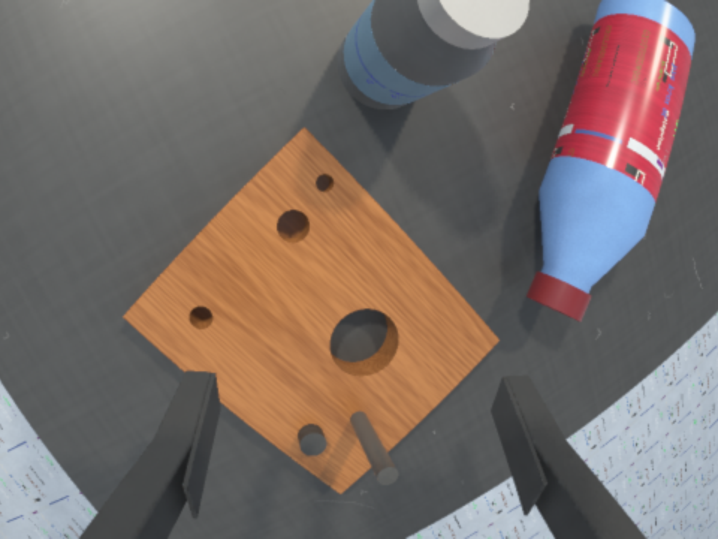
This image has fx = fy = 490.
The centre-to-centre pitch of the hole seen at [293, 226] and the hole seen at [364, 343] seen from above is 6.0 cm.
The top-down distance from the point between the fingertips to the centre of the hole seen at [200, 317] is 4.3 cm.
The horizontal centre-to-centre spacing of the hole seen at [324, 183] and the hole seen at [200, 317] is 7.6 cm.
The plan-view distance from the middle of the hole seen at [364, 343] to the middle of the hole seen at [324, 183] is 7.2 cm.
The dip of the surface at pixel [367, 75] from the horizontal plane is 90 degrees.
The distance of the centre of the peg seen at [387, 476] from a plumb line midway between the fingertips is 6.8 cm.
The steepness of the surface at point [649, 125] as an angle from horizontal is 12 degrees.
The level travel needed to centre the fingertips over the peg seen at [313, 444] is 7.0 cm.
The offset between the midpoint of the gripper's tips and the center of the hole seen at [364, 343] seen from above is 3.8 cm.
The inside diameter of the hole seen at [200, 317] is 1.0 cm.
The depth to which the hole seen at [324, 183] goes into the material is 1.1 cm.
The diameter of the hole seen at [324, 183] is 0.8 cm.
